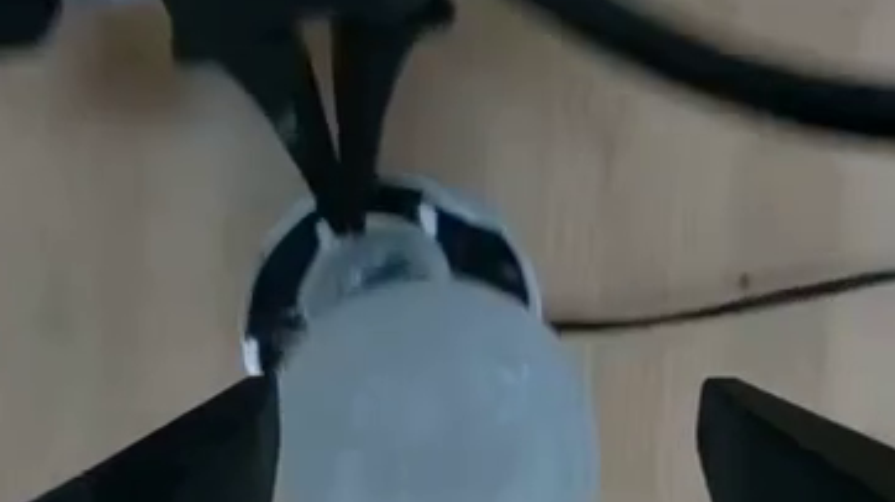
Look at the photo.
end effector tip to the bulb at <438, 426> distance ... 23 mm
